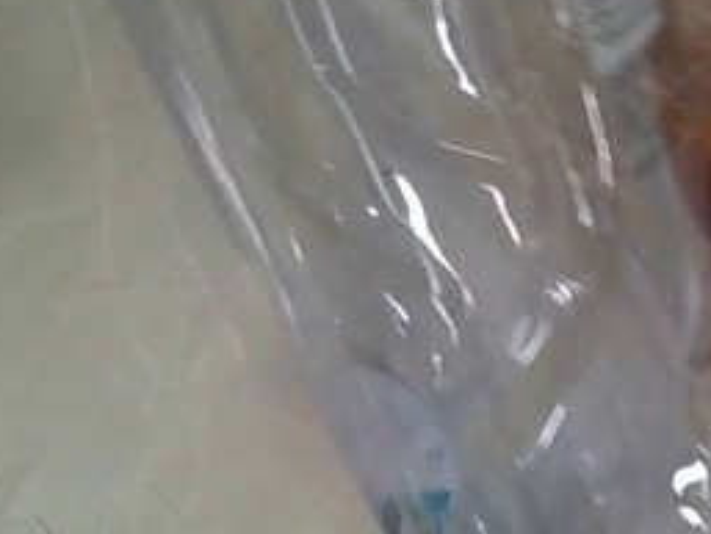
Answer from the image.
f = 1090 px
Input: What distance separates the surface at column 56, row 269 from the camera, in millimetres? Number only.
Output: 141
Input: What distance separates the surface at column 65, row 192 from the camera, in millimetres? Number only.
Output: 137
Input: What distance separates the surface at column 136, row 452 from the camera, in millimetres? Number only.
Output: 156
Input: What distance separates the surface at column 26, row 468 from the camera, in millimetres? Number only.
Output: 149
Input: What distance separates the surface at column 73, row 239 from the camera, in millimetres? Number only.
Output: 140
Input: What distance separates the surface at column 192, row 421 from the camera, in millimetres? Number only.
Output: 158
